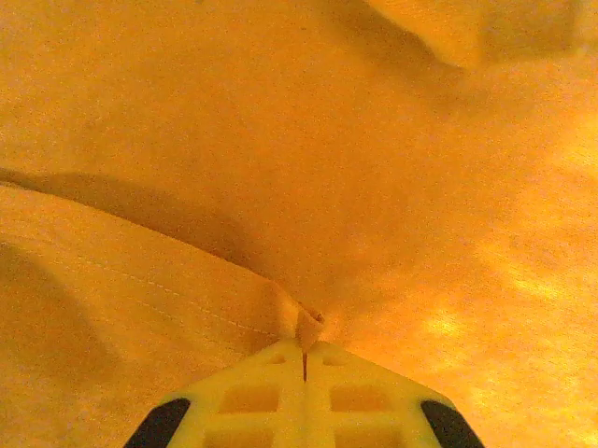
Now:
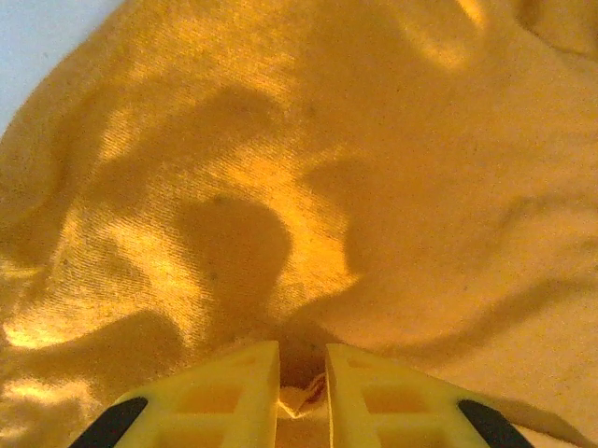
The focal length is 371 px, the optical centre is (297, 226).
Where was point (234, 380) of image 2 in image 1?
on the gripper
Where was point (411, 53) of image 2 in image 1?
out of view
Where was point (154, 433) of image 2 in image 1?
on the gripper
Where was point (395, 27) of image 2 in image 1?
out of view
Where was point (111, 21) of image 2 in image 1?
out of view
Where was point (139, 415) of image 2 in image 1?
on the gripper
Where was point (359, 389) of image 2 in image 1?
on the gripper
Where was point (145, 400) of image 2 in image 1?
on the gripper
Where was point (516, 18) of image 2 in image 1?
out of view
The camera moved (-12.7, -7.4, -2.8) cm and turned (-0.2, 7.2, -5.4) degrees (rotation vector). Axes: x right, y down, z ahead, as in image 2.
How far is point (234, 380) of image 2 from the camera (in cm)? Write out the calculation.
Match in image 1: it moves with the camera, so can't triangulate
Depth ≈ 7.2 cm
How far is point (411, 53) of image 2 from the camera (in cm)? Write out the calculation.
Match in image 1: out of view, so can't triangulate
Depth ≈ 9.0 cm
